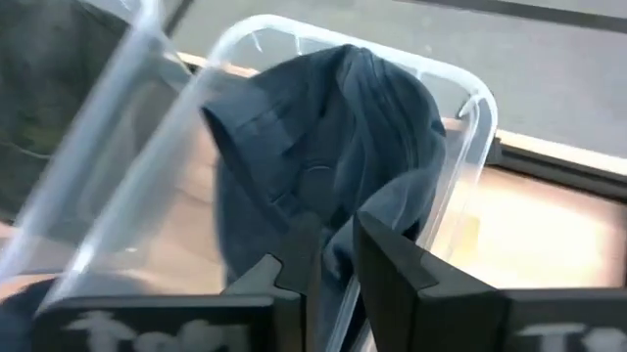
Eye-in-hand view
- Is it pixel column 94, row 168 or pixel column 511, row 75 that's closer to the camera?
= pixel column 94, row 168
- Guess how far pixel column 93, row 37 is from the lens. [inches] Digits only.
= 11.5
- I'd like the distance from the camera to pixel column 122, row 165. [inches] Digits only.
= 11.2
- Which is more close to camera, pixel column 403, row 324 or pixel column 63, row 211?
= pixel column 403, row 324
- please estimate depth for pixel column 261, row 65
[inches] Digits only.
= 9.7
- dist pixel column 261, row 65 to pixel column 403, row 324 in inches? Digits only.
= 8.7
